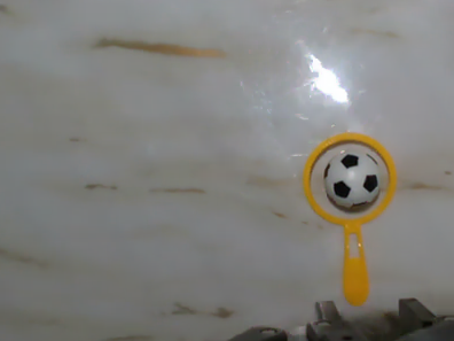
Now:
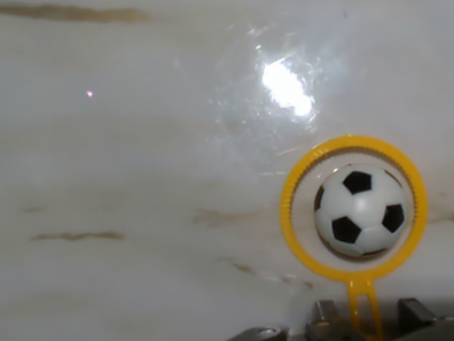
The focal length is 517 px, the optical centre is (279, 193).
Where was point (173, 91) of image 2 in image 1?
[238, 101]
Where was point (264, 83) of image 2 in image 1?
[295, 97]
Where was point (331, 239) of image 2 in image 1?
[333, 195]
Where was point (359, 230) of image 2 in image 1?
[349, 189]
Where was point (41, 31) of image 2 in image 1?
[156, 60]
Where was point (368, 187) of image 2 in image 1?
[356, 164]
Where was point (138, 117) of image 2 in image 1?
[215, 117]
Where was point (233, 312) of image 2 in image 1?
[271, 242]
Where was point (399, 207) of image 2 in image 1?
[374, 176]
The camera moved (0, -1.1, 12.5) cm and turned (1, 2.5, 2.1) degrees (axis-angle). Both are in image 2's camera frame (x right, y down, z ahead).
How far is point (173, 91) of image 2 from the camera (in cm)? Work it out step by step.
Same point in image 1: (238, 101)
Lens distortion: small
Corrected for the turn = (238, 101) rotated by (-1, -2.5, -2.1) degrees = (212, 112)
Parallax in x = 212 - 173 = 39 px
Pixels from centre = 212 - 279 = -67 px
Depth = (focal length × move right - pixels from centre × move ahead) / parallax = (517 × 0 - (-67) × 12.5) / 39 = (0 - (-837.5)) / 39 = 837.5 / 39 = 21.5 cm
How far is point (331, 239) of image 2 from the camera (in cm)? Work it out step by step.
Same point in image 1: (333, 195)
Lens distortion: small
Corrected for the turn = (333, 195) rotated by (-1, -2.5, -2.1) degrees = (310, 202)
Parallax in y = 202 - 239 = -37 px
Pixels from centre = 202 - 193 = 9 px
Depth = (focal length × move down - pixels from centre × move ahead) / parallax = (517 × (-1.1) - 9 × 12.5) / (-37) = (-568.7 - 112.5) / (-37) = -681.2 / (-37) = 18.4 cm
